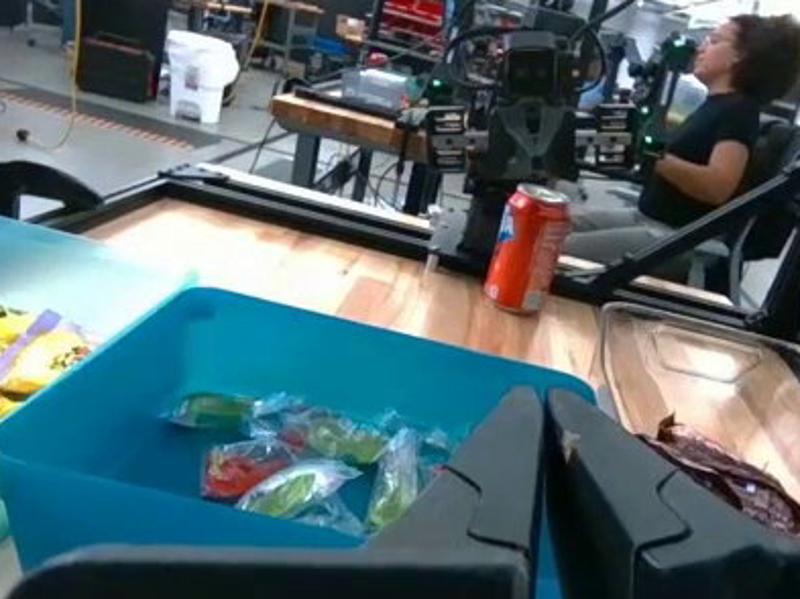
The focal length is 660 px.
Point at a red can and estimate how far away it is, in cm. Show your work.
Pixel: (534, 221)
Opposite edges: (507, 308), (547, 190)
Size in pixels = sqrt((547 - 507)^2 + (308 - 190)^2) = 125 px
True size: about 12.4 cm
Distance = focal length * true size / size in pixels = 660 * 12.4 / 125 = 65.5 cm
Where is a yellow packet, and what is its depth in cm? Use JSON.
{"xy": [1, 320], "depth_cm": 38.6}
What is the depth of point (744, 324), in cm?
78.2
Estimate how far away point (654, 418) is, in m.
0.539
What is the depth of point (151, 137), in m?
4.311
